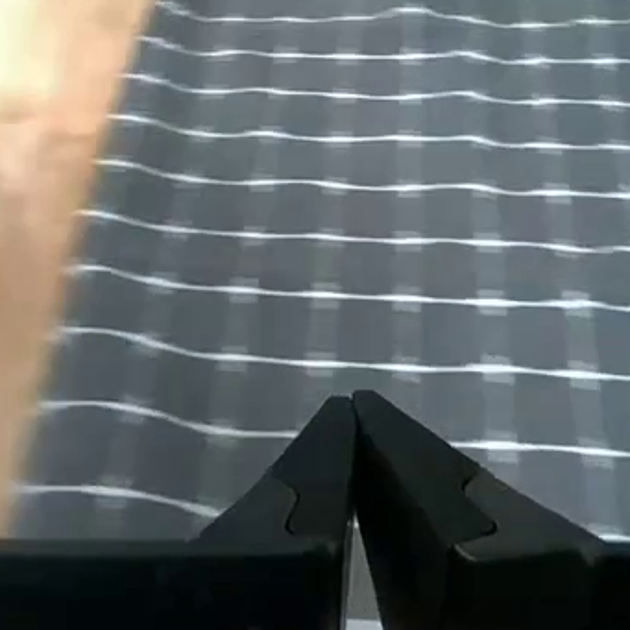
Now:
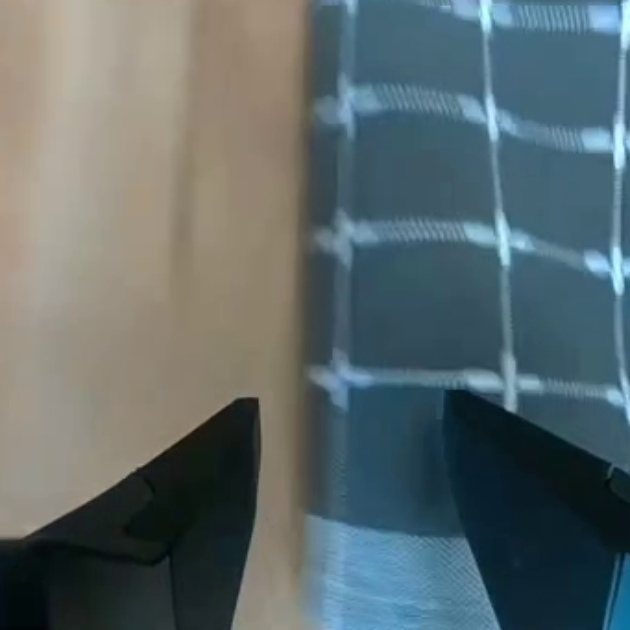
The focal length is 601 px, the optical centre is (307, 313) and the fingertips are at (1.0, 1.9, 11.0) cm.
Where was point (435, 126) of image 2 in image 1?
[124, 346]
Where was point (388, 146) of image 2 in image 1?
[96, 356]
